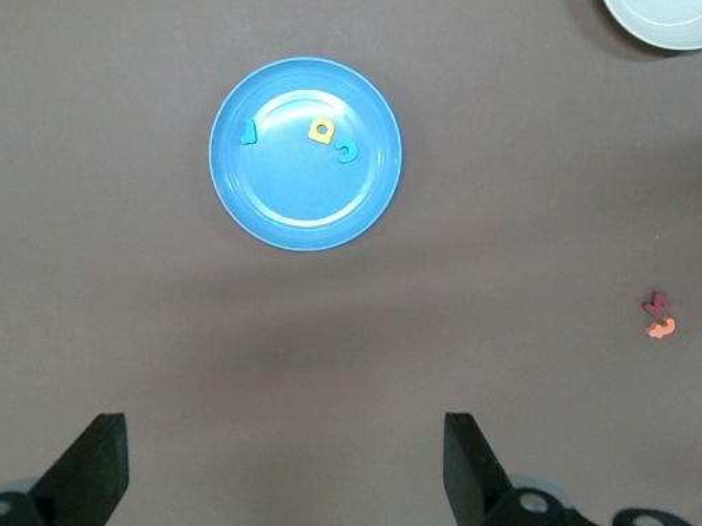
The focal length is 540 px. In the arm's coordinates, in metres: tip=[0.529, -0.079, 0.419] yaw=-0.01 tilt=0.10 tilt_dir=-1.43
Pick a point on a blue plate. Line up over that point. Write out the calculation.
Blue plate: at (306, 150)
Going straight down, the gripper lands at: (306, 208)
Gap right in the picture ≈ 0.001 m
Gap up in the picture ≈ 0.062 m
Picture right, in the arm's axes = (cos(yaw), sin(yaw)) = (cos(-0.01), sin(-0.01)) = (1.000, -0.010)
Picture up, in the arm's axes = (-sin(yaw), cos(yaw)) = (0.010, 1.000)
Move = gap right × picture right + gap up × picture up = 0.001 × (1.000, -0.010) + 0.062 × (0.010, 1.000) = (0.002, 0.062) m
Target = tip + move = (0.529, -0.079) + (0.002, 0.062) = (0.531, -0.017) m
Length of the move = √(0.002² + 0.062²) = 0.062 m
Lined up before the move (within 0.02 m)? 0.062 ≥ 0.02, so no
